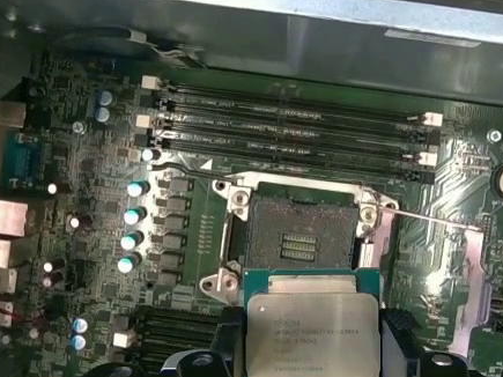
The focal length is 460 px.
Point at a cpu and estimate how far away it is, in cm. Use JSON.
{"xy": [310, 350], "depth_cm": 14.8}
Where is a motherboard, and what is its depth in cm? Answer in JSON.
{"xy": [91, 215], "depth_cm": 25.5}
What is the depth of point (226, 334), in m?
0.132
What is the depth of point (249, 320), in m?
0.148
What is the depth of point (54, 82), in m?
0.256
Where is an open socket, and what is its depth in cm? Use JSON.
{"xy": [298, 237], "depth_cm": 25.2}
